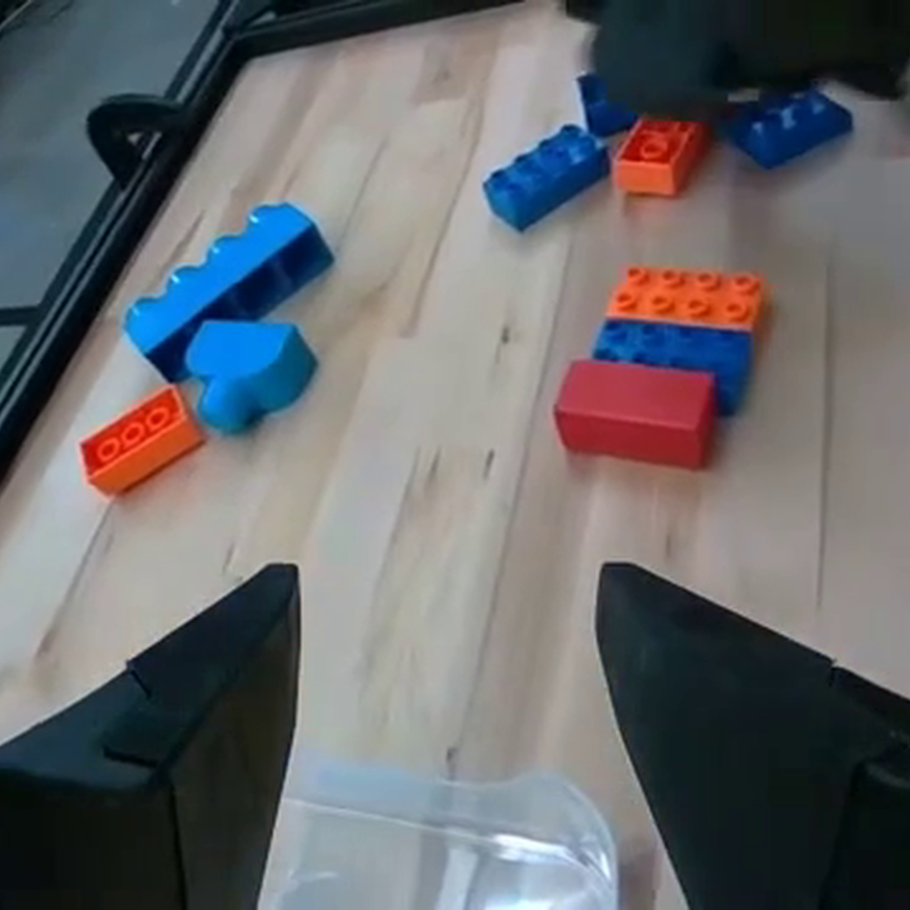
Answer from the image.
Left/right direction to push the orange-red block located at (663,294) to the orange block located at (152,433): left.
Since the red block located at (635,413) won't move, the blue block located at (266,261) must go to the right in the image to meet it.
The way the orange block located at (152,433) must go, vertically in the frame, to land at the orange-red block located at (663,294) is up.
